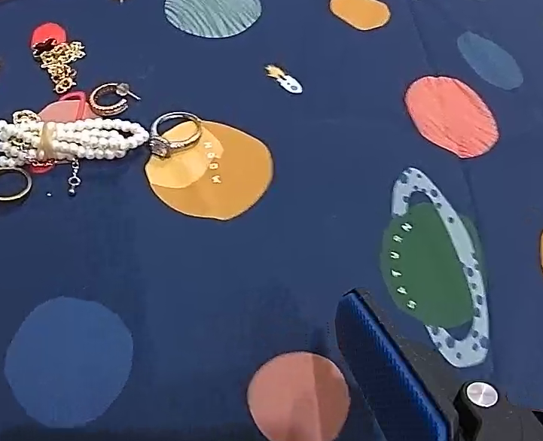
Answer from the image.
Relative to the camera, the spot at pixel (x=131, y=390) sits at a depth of 13 centimeters.
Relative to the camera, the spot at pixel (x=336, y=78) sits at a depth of 20 centimeters.
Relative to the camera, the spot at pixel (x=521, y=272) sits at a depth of 16 centimeters.
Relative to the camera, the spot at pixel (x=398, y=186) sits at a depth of 18 centimeters.
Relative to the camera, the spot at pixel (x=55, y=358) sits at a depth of 13 centimeters.
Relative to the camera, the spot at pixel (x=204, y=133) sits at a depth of 18 centimeters.
